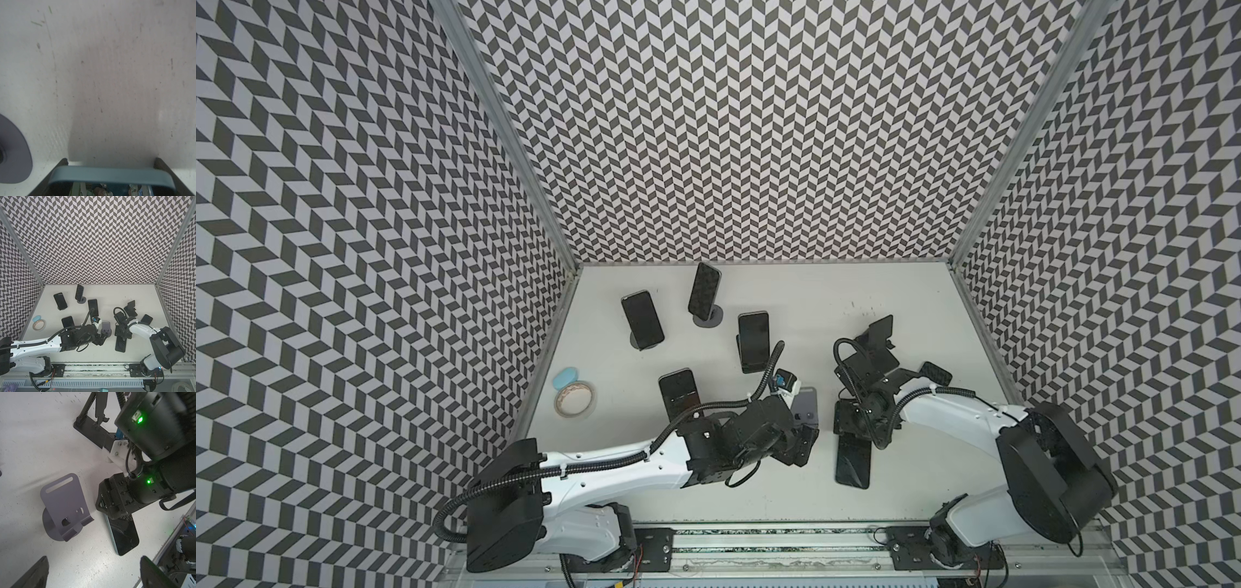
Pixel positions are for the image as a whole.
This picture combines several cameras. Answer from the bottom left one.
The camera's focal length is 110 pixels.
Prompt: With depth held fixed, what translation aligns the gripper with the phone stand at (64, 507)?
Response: Aligning the claw with the phone stand at (64, 507) in the end effector's frame takes 1.5 in to the left and 0.1 in up.

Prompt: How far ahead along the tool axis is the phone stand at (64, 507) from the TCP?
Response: The gripper's remaining advance to be level with the phone stand at (64, 507) is 3.1 in.

